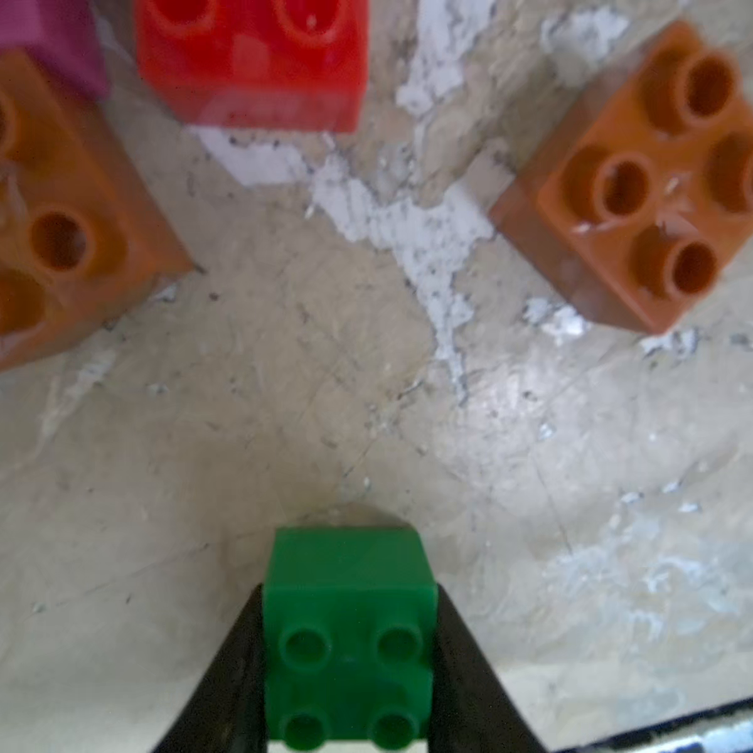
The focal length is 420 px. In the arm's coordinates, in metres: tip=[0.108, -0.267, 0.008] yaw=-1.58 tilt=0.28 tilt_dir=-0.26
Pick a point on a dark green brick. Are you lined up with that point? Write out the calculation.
Dark green brick: at (349, 652)
Where the gripper would land: (352, 608)
Error right in the picture ≈ -0.002 m
Error up in the picture ≈ 0.006 m (measured parallel to the ground, though from here the point appears below the landing spot)
Picture right, in the arm's axes = (cos(yaw), sin(yaw)) = (cos(-1.58), sin(-1.58)) = (-0.009, -1.000)
Picture up, in the arm's axes = (-sin(yaw), cos(yaw)) = (1.000, -0.009)
Move = error right · picture right + error up · picture up = -0.002 · (-0.009, -1.000) + 0.006 · (1.000, -0.009) = (0.006, 0.002) m
Goal = tip + move = (0.108, -0.267) + (0.006, 0.002) = (0.114, -0.265) m
Distance to move = √(0.006² + 0.002²) = 0.006 m
Lined up (within 0.02 m)? 0.006 < 0.02, so yes
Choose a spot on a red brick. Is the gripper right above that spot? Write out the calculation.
Red brick: at (256, 58)
Where the gripper would land: (352, 608)
Error right in the picture ≈ -0.015 m
Error up in the picture ≈ 0.097 m
Picture right, in the arm's axes = (cos(yaw), sin(yaw)) = (cos(-1.58), sin(-1.58)) = (-0.009, -1.000)
Picture up, in the arm's axes = (-sin(yaw), cos(yaw)) = (1.000, -0.009)
Move = error right · picture right + error up · picture up = -0.015 · (-0.009, -1.000) + 0.097 · (1.000, -0.009) = (0.097, 0.014) m
Goal = tip + move = (0.108, -0.267) + (0.097, 0.014) = (0.205, -0.253) m
Distance to move = √(0.097² + 0.014²) = 0.098 m
Lined up (within 0.02 m)? 0.098 ≥ 0.02, so no
